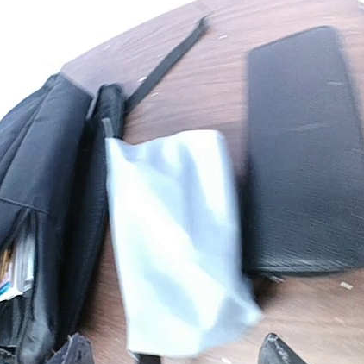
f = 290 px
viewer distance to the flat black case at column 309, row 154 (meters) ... 0.192
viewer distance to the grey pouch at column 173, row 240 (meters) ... 0.193
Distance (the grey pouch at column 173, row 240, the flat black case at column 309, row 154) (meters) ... 0.113
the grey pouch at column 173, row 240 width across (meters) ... 0.090
